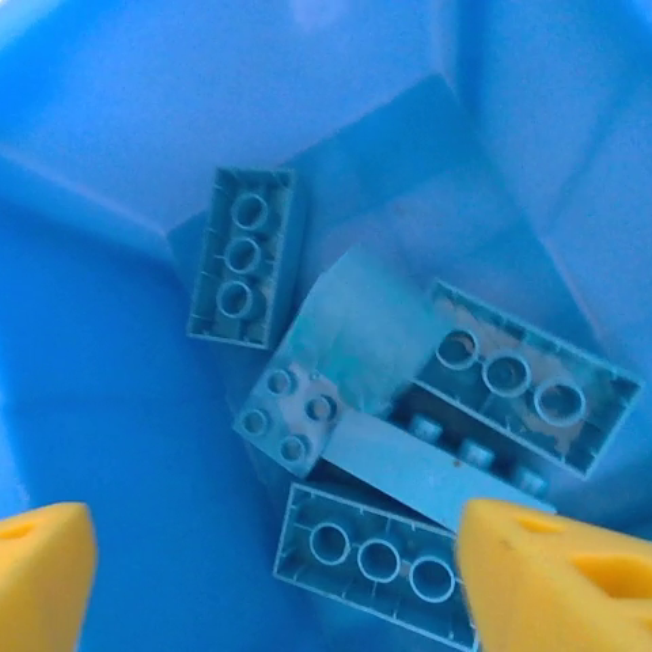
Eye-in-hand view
The depth at the light blue lego located at (x=251, y=243) is nineteen centimetres.
From the wrist cam's viewpoint, getting the tool on the light blue lego located at (x=251, y=243) means going up.
